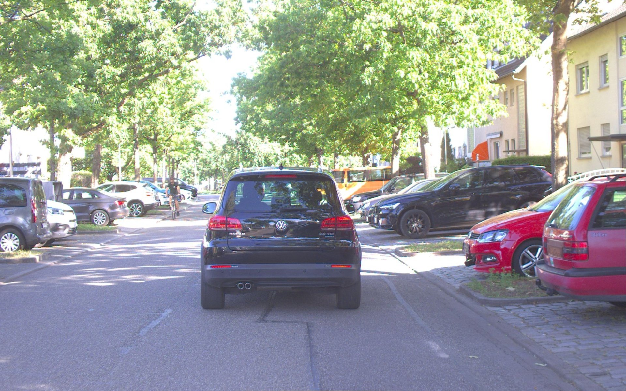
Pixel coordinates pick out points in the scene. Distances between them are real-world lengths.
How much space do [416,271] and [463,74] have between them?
62.4 feet

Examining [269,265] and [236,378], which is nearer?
[236,378]

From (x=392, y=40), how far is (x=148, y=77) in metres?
12.0

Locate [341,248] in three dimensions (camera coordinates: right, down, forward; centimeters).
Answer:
(33, 61, 1189)

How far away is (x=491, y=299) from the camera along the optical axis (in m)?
13.8

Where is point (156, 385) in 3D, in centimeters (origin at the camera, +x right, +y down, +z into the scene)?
(-120, 149, 862)

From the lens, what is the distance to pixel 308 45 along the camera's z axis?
4731cm

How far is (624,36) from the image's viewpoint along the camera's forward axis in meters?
44.3

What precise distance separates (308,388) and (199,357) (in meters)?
1.70

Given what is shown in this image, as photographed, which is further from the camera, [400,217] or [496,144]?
[496,144]

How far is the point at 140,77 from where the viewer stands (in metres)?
49.5

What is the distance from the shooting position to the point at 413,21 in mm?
37764

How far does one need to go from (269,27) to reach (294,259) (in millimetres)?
32278

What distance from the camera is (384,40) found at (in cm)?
3814

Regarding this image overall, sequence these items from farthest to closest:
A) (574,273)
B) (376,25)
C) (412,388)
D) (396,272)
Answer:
1. (376,25)
2. (396,272)
3. (574,273)
4. (412,388)

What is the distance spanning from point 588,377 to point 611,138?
35226 millimetres

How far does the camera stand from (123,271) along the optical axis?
2076cm

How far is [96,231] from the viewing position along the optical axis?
35462mm

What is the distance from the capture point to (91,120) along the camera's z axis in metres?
38.1

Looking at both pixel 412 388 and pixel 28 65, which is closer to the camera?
pixel 412 388

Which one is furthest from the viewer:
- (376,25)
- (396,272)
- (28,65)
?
(376,25)

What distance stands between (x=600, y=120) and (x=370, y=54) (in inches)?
478

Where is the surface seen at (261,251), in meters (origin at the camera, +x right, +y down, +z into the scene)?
(-0.52, 0.63, 11.84)
